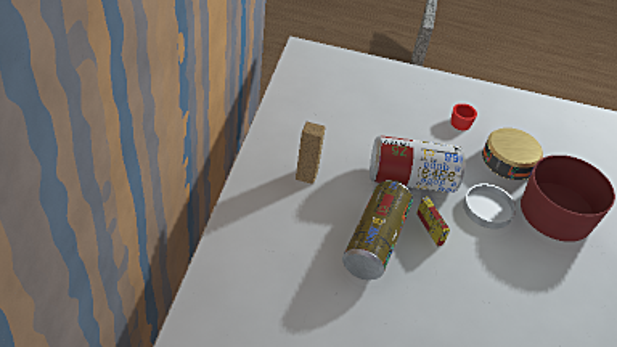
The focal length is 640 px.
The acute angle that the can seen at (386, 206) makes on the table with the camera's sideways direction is 68°.
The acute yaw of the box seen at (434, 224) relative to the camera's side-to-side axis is 68°.
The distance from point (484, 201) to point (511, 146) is 10.3 cm.
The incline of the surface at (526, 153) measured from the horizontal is 0°.
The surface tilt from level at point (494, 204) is 1°.
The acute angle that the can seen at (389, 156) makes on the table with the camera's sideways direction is 4°.
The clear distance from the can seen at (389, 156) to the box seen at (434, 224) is 2.5 cm.
